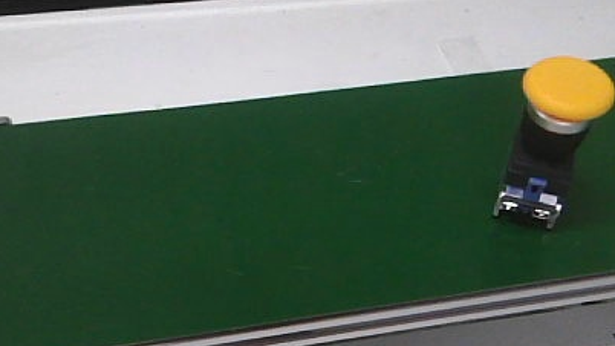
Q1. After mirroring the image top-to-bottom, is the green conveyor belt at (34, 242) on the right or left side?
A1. Left

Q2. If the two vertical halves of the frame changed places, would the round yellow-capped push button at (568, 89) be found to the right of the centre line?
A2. No

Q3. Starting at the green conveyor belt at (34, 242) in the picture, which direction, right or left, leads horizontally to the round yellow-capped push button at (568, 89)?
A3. Right

